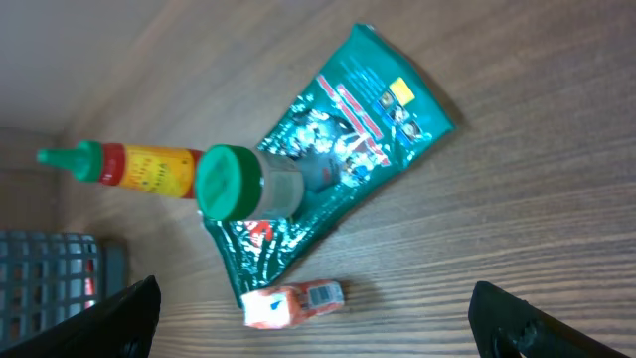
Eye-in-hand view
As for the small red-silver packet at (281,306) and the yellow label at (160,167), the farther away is the yellow label.
